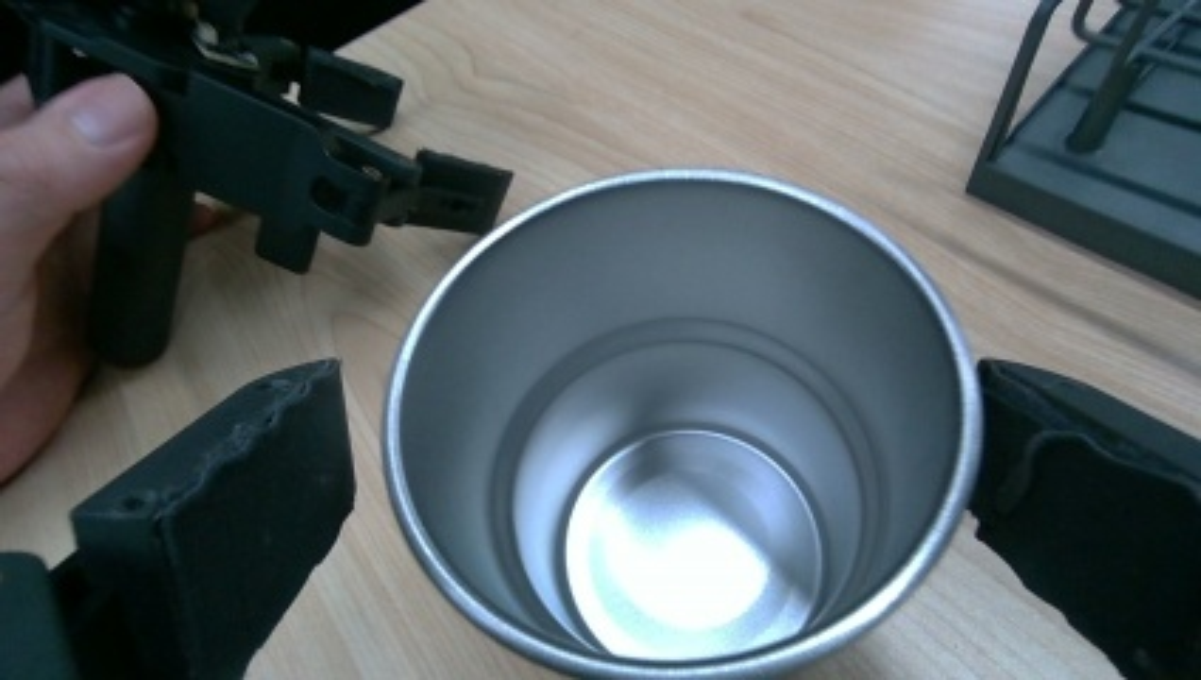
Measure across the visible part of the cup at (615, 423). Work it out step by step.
True size ~ 7.3 cm
Edges: (386, 423), (978, 423)
Size in the image = 978 - 386 = 592 px
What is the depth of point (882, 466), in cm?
10.2
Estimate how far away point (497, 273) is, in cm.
10.5
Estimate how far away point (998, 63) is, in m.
0.230
